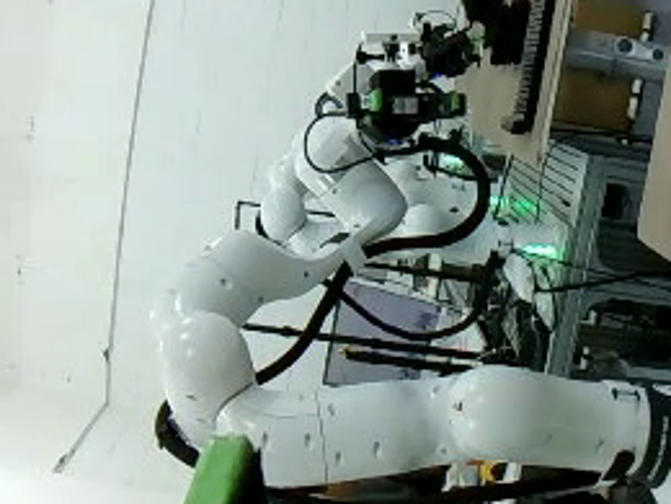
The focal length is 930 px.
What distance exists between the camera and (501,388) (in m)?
1.016

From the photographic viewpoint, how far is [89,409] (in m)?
5.592

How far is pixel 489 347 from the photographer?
258.4 centimetres

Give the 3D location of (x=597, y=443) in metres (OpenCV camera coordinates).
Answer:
(0.294, 0.222, 1.025)

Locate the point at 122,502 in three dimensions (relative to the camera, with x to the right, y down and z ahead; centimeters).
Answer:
(-110.8, 127.0, 459.4)

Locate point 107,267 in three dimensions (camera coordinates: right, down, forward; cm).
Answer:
(-138.0, 10.3, 552.9)

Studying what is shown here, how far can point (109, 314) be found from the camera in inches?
219.48

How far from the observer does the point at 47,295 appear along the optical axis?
18.230ft

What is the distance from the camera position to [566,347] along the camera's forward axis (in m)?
2.116

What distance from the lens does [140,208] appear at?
215.23 inches

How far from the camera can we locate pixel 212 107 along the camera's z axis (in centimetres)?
536.7

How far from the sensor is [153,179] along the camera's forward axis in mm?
5433

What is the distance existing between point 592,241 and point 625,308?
536 mm

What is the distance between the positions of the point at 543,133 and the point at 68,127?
12.966ft
